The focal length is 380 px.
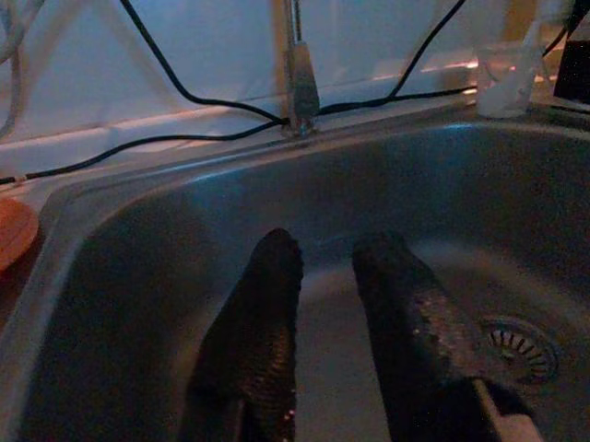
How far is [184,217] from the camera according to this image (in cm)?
34.2

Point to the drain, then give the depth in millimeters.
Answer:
(518, 344), 368 millimeters

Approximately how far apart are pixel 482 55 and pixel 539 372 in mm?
327

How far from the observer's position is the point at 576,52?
40.4 centimetres

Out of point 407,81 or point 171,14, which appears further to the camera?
point 407,81

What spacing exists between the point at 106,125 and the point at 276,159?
183 mm

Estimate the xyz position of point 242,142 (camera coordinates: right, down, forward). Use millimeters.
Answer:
(-58, -85, 407)

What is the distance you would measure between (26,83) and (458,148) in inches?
17.12

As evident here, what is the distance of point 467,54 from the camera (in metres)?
0.508

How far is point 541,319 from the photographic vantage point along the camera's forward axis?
38.1 centimetres

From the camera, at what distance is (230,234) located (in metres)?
0.370

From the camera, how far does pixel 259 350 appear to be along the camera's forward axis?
0.201 ft

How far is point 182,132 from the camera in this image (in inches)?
15.92

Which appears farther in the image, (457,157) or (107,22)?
(457,157)

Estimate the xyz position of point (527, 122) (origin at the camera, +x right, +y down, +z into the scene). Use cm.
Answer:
(24.5, -10.3, 39.2)

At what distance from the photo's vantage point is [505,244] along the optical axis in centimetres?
42.9

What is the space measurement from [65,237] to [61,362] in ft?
0.365

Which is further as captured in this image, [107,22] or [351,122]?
[351,122]
